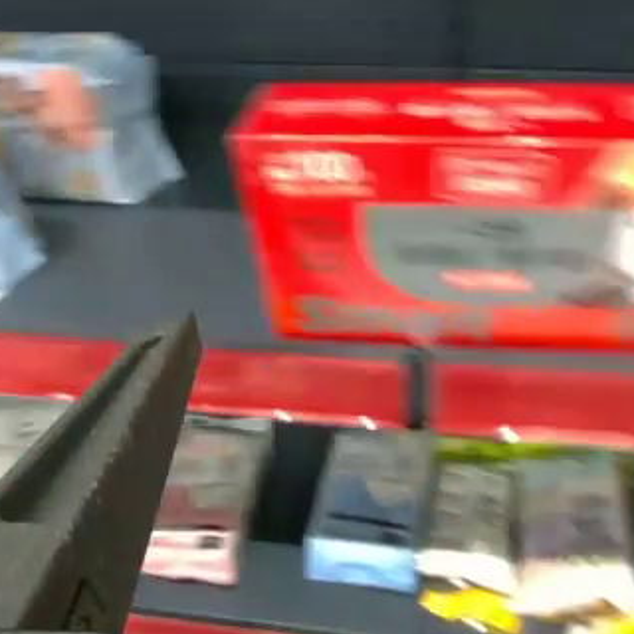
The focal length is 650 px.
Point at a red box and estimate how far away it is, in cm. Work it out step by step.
Pixel: (484, 214)
Opposite edges: (504, 343), (507, 86)
Size in the image = √((507 - 504)² + (343 - 86)²) = 257 px
True size ≈ 12.7 cm
Depth = focal length · true size / size in the image = 650 · 12.7 / 257 = 32.1 cm
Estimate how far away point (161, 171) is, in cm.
49.3
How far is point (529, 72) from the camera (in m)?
0.520
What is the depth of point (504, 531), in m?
0.684
